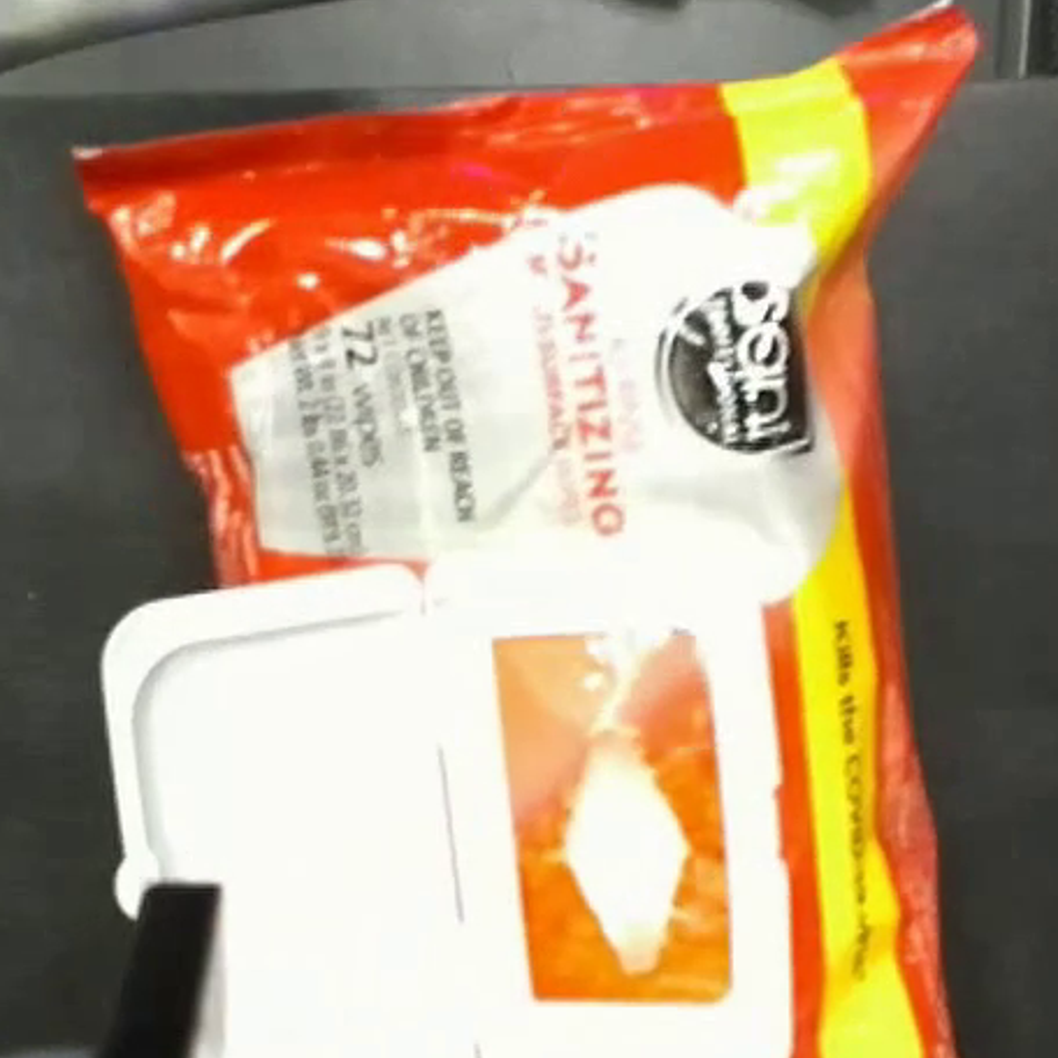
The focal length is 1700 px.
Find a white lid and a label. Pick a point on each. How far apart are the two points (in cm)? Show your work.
White lid: pixel (302, 692), depth: about 32.8 cm
Label: pixel (560, 390), depth: about 31.2 cm
Offset in the image plane: about 7.3 cm
Depth offset = 32.8 - 31.2 = 1.6 cm
Distance = sqrt(offset in the image plane^2 + depth offset^2) = sqrt(7.3^2 + 1.6^2) = 7.5 cm
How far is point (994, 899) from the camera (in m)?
0.40
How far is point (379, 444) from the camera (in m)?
0.32
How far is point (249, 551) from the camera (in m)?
0.33
